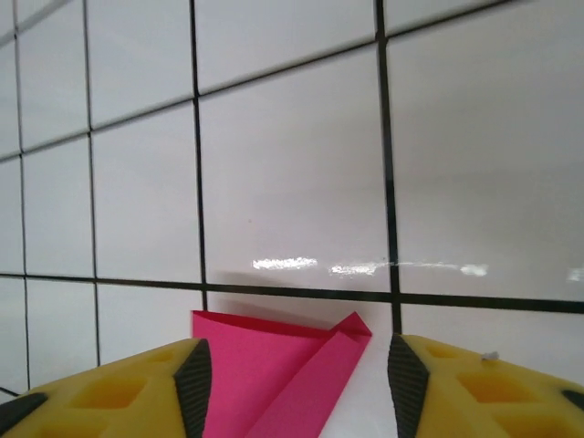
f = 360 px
- the paper at 280,374 approach depth from the gripper tips: 0.037m
- end effector lateral offset to the paper at 280,374: Left by 0.007m
